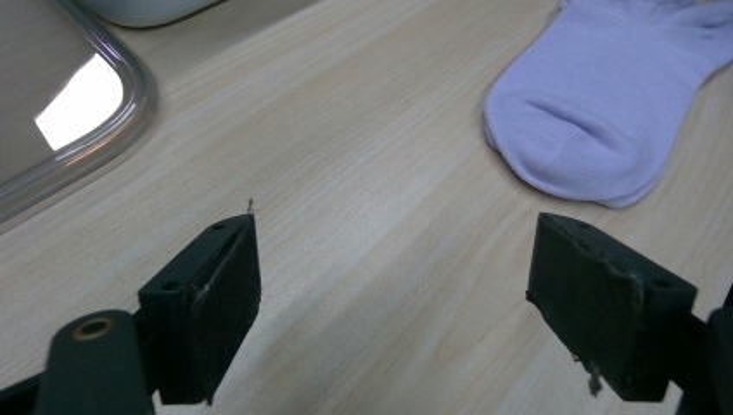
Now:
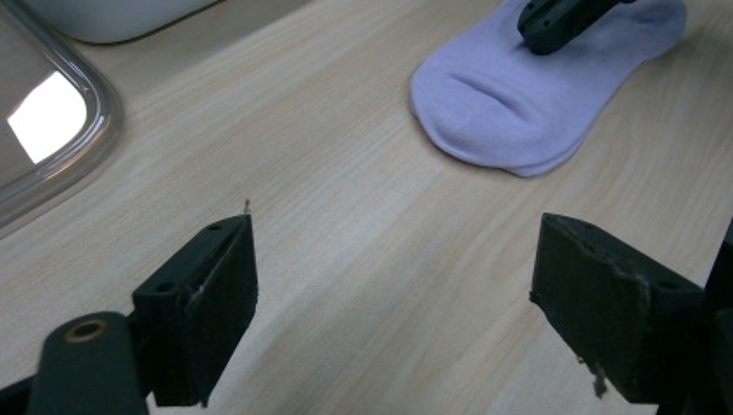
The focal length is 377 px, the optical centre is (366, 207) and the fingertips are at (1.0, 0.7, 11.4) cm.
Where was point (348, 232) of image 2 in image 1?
[374, 214]
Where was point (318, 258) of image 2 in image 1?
[345, 238]
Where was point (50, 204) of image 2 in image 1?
[89, 178]
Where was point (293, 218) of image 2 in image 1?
[319, 199]
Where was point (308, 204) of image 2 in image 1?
[334, 186]
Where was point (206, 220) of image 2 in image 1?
[235, 198]
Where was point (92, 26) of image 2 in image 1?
[129, 11]
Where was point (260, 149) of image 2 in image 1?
[288, 132]
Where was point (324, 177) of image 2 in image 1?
[350, 160]
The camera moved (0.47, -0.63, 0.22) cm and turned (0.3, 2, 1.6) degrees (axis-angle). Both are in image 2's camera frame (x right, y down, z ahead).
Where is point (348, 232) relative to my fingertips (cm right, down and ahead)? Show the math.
Match in image 1: (374, 214)
Lens distortion: small
With the camera's turn undone = (374, 214) rotated by (-0.3, -2, -1.6) degrees = (361, 216)
Disparity in y = 216 - 232 = -16 px
Pixels from centre = 216 - 207 = 9 px
Depth = (focal length · move down - pixels from centre · move ahead) / disparity = (377 · (-0.63) - 9 · 0.22) / (-16) = (-237.51 - 1.98) / (-16) = -239.49 / (-16) = 15.0 cm
Right of the camera = (x - centre x) · depth / focal length = (348 - 366) · 15.0 / 377 = -0.7 cm
Down from the camera = (y - centre y) · depth / focal length = (232 - 207) · 15.0 / 377 = 1.0 cm
From the fingertips = (right, down, depth) - fingertips = (-0.7, 1.0, 15.0) - (1.0, 0.7, 11.4) = (-1.7, 0.3, 3.6) cm
Between the fingers? no
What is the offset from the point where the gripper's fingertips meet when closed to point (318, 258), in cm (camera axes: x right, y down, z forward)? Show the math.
Match in image 1: (345, 238)
Lens distortion: small
With the camera's turn undone = (345, 238) rotated by (-0.3, -2, -1.6) degrees = (333, 241)
Disparity in y = 241 - 258 = -17 px
Pixels from centre = 241 - 207 = 34 px
Depth = (focal length · move down - pixels from centre · move ahead) / disparity = (377 · (-0.63) - 34 · 0.22) / (-17) = (-237.51 - 7.48) / (-17) = -244.99 / (-17) = 14.4 cm
Right of the camera = (x - centre x) · depth / focal length = (318 - 366) · 14.4 / 377 = -1.8 cm
Down from the camera = (y - centre y) · depth / focal length = (258 - 207) · 14.4 / 377 = 1.9 cm
From the fingertips = (right, down, depth) - fingertips = (-1.8, 1.9, 14.4) - (1.0, 0.7, 11.4) = (-2.8, 1.2, 3.0) cm
Between the fingers? no
